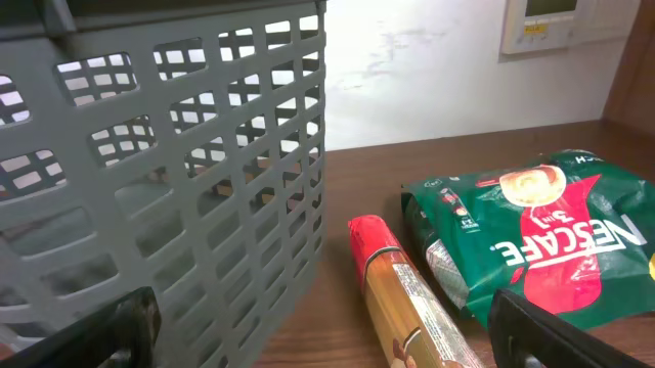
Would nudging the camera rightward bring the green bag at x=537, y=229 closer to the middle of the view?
yes

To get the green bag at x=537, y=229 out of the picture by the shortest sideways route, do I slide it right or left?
right

